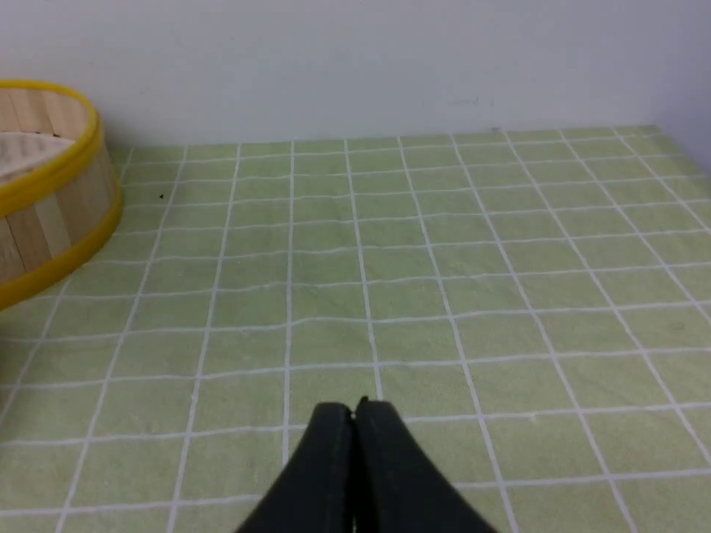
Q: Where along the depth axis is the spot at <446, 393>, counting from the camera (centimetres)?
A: 33.2 centimetres
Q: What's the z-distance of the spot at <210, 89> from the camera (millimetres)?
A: 588 millimetres
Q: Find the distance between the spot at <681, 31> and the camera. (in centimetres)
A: 57.6 centimetres
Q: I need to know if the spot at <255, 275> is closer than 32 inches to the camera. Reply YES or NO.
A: YES
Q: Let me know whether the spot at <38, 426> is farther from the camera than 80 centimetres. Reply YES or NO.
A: NO
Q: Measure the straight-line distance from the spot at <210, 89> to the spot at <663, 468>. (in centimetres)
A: 46.1 centimetres
